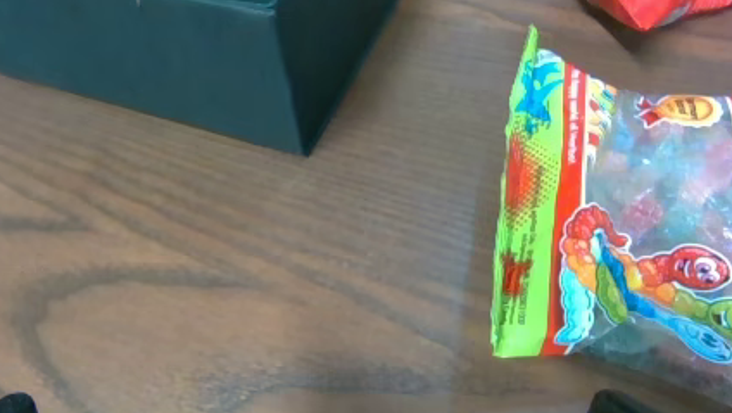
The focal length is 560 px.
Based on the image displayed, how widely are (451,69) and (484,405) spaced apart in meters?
0.17

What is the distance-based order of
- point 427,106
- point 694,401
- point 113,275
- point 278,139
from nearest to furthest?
point 694,401 → point 113,275 → point 278,139 → point 427,106

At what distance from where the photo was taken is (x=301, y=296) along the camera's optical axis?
219 millimetres

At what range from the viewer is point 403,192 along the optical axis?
24.5 cm

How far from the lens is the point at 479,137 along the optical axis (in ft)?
0.86

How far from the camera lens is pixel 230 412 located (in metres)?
0.19

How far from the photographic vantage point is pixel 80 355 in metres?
0.21

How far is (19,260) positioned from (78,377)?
0.07m

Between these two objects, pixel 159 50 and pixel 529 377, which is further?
pixel 159 50

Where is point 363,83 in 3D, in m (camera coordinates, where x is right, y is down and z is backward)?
(-0.002, -0.061, -0.285)

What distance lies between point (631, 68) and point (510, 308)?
0.16 m

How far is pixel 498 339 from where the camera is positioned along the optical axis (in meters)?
0.18

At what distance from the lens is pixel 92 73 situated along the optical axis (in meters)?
0.27

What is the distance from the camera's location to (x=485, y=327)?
8.22 inches

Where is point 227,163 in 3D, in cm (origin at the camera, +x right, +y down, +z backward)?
(-6.6, -2.0, -26.0)

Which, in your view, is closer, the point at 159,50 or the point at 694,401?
the point at 694,401

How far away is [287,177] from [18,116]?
16.0cm

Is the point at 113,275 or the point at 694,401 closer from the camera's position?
the point at 694,401

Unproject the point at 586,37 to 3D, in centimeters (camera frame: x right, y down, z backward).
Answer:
(10.8, -8.4, -29.6)

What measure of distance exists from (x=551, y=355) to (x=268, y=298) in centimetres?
10.6

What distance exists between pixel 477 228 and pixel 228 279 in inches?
4.06

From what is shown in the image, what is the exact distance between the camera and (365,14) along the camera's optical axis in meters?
0.28

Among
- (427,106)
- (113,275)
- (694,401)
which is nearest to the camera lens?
(694,401)
